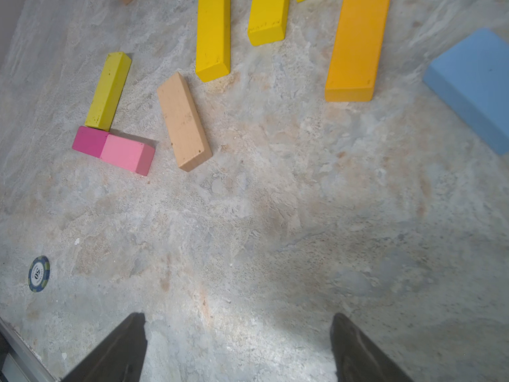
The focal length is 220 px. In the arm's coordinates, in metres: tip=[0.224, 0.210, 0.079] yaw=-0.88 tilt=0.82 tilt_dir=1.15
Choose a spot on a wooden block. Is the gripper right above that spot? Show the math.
Wooden block: pixel (190, 147)
Where the gripper would land: (278, 296)
Error right in the picture: about -0.068 m
Error up in the picture: about 0.111 m
Picture right, in the arm's axes = (cos(yaw), sin(yaw)) = (cos(-0.88), sin(-0.88)) = (0.637, -0.771)
Picture up, in the arm's axes = (-sin(yaw), cos(yaw)) = (0.771, 0.637)
Move = error right * picture right + error up * picture up = -0.068 * (0.637, -0.771) + 0.111 * (0.771, 0.637) = (0.042, 0.123) m
Target = tip + move = (0.224, 0.210) + (0.042, 0.123) = (0.266, 0.333) m
Length of the move = sqrt(0.042^2 + 0.123^2) = 0.130 m
Lined up (within 0.02 m)? 0.130 >= 0.02, so no
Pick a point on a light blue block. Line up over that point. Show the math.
Light blue block: pixel (496, 81)
Where the gripper would land: (278, 296)
Error right in the picture: about 0.124 m
Error up in the picture: about 0.108 m
Picture right, in the arm's axes = (cos(yaw), sin(yaw)) = (cos(-0.88), sin(-0.88)) = (0.637, -0.771)
Picture up, in the arm's axes = (-sin(yaw), cos(yaw)) = (0.771, 0.637)
Move = error right * picture right + error up * picture up = 0.124 * (0.637, -0.771) + 0.108 * (0.771, 0.637) = (0.162, -0.027) m
Target = tip + move = (0.224, 0.210) + (0.162, -0.027) = (0.386, 0.183) m
Length of the move = sqrt(0.162^2 + (-0.027)^2) = 0.164 m
Lined up before the move (within 0.02 m)? 0.164 >= 0.02, so no
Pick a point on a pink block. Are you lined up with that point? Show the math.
Pink block: pixel (129, 154)
Where the gripper would land: (278, 296)
Error right in the picture: about -0.144 m
Error up in the picture: about 0.118 m
Picture right, in the arm's axes = (cos(yaw), sin(yaw)) = (cos(-0.88), sin(-0.88)) = (0.637, -0.771)
Picture up, in the arm's axes = (-sin(yaw), cos(yaw)) = (0.771, 0.637)
Move = error right * picture right + error up * picture up = -0.144 * (0.637, -0.771) + 0.118 * (0.771, 0.637) = (-0.001, 0.186) m
Target = tip + move = (0.224, 0.210) + (-0.001, 0.186) = (0.223, 0.396) m
Length of the move = sqrt((-0.001)^2 + 0.186^2) = 0.186 m
Lined up (within 0.02 m)? 0.186 >= 0.02, so no
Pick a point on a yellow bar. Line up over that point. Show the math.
Yellow bar: pixel (116, 69)
Where the gripper would land: (278, 296)
Error right in the picture: about -0.180 m
Error up in the picture: about 0.225 m
Picture right, in the arm's axes = (cos(yaw), sin(yaw)) = (cos(-0.88), sin(-0.88)) = (0.637, -0.771)
Picture up, in the arm's axes = (-sin(yaw), cos(yaw)) = (0.771, 0.637)
Move = error right * picture right + error up * picture up = -0.180 * (0.637, -0.771) + 0.225 * (0.771, 0.637) = (0.059, 0.282) m
Target = tip + move = (0.224, 0.210) + (0.059, 0.282) = (0.283, 0.492) m
Length of the move = sqrt(0.059^2 + 0.282^2) = 0.288 m
Lined up before the move (within 0.02 m)? 0.288 >= 0.02, so no
